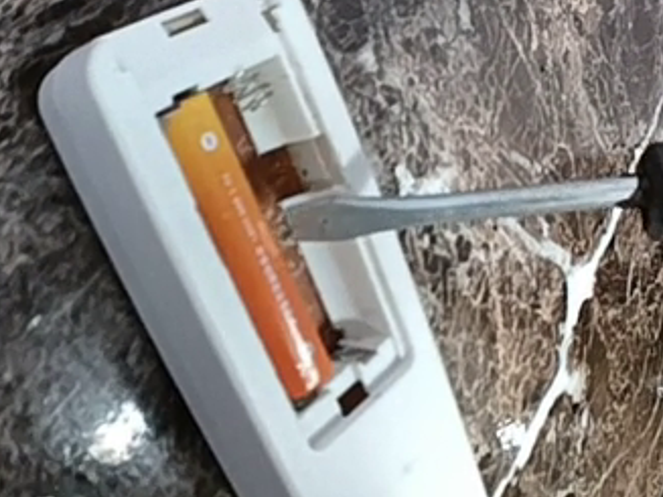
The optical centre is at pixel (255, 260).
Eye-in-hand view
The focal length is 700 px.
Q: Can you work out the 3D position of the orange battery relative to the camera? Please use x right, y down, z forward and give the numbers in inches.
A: -0.1, -0.1, 3.5
